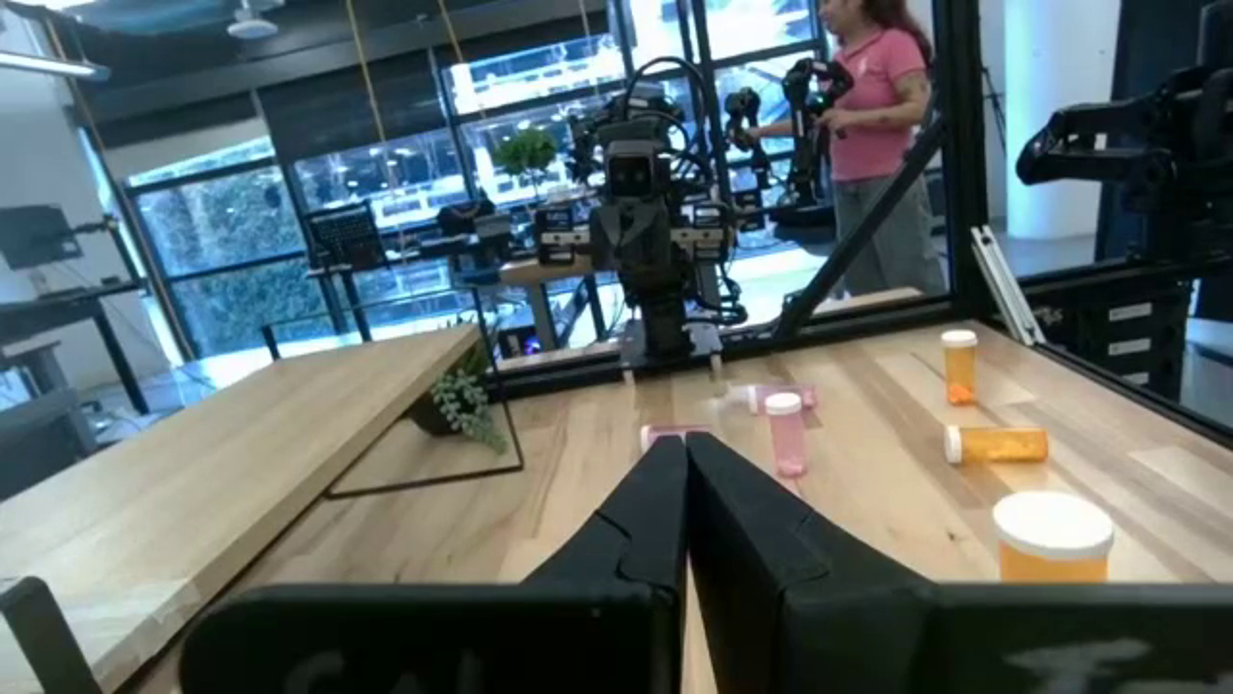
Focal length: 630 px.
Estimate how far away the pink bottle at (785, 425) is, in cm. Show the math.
Actual span ≈ 6.6 cm
Edge pixels: (783, 393), (790, 476)
Span in the image = √((790 - 783)² + (476 - 393)²) = 83 px
Depth = focal length · actual span / span in the image = 630 · 6.6 / 83 = 50.1 cm
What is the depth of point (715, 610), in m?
0.084
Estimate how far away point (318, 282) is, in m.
4.231
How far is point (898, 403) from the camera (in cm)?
56.8
